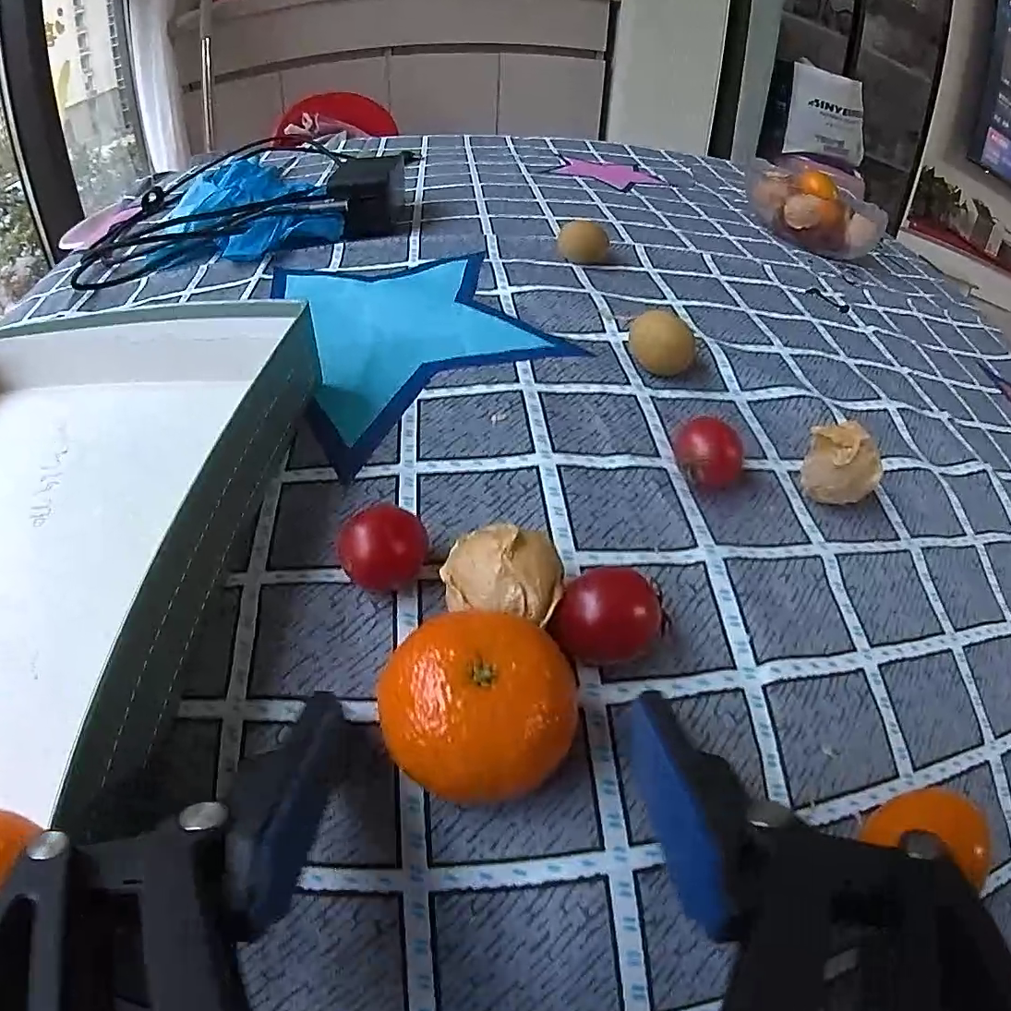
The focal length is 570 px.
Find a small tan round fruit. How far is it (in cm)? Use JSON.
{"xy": [660, 340], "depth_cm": 19.5}
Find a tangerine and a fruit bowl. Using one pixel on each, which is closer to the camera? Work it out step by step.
Tangerine: pixel (475, 698), depth ≈ 9.6 cm
Fruit bowl: pixel (803, 207), depth ≈ 30.5 cm
Comparison: 9.6 < 30.5
Answer: tangerine
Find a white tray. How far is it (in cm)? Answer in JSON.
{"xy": [34, 628], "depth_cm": 12.8}
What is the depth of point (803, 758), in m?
0.12
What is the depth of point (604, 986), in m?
0.09
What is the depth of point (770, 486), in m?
0.17
